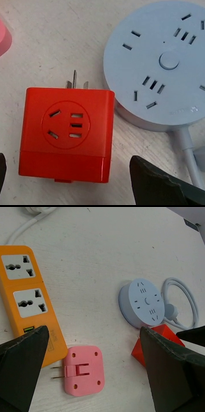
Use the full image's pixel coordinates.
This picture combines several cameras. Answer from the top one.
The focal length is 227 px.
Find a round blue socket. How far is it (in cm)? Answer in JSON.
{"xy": [172, 63], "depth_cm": 16.8}
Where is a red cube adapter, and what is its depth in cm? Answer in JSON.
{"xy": [67, 134], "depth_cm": 14.2}
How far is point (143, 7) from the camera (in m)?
0.178
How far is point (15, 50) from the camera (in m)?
0.220
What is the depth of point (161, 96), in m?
0.167
